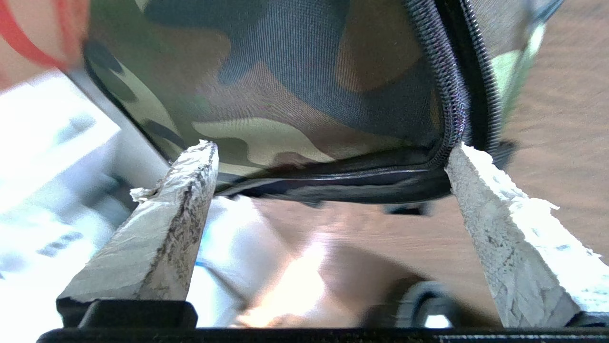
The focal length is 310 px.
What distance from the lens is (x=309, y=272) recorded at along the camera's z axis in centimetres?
84.6

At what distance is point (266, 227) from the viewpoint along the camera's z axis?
81.2cm

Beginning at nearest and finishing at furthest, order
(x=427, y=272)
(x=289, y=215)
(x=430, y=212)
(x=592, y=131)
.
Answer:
(x=592, y=131)
(x=430, y=212)
(x=427, y=272)
(x=289, y=215)

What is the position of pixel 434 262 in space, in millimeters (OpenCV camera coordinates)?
(200, 137, 474)

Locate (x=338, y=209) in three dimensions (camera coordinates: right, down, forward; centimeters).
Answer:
(5.7, 6.3, 54.5)

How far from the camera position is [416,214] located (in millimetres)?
426

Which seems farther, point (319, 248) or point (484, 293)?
point (319, 248)

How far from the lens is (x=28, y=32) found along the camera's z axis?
47.1 centimetres

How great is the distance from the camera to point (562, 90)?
0.235 metres

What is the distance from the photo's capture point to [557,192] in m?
0.286

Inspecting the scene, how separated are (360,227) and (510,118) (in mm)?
318

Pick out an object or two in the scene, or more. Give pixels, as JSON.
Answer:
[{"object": "zipper", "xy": [447, 99]}]

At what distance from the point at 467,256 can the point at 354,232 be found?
0.198m

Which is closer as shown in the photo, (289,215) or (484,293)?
(484,293)

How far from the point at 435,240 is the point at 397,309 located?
0.154 metres

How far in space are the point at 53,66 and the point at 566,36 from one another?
0.803m

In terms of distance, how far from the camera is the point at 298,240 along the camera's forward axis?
29.22 inches

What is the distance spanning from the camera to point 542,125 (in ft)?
0.847
